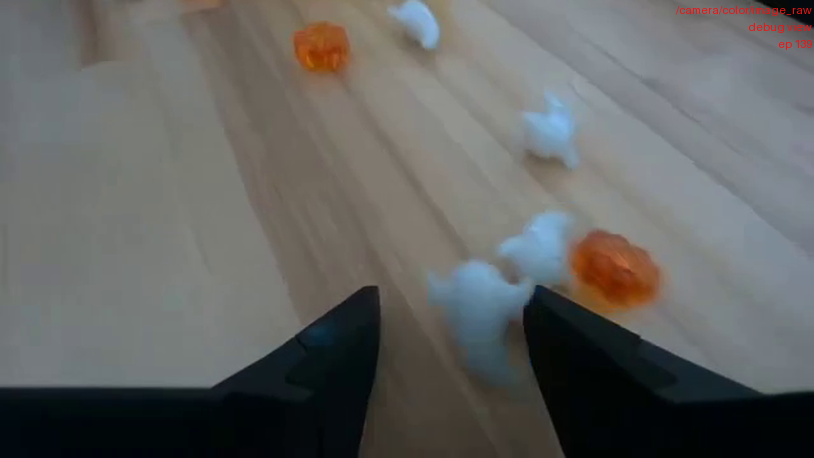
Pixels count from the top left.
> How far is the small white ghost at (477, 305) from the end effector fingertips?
Estimated at 8 mm.
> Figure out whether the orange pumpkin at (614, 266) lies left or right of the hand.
Right, as far as I can tell.
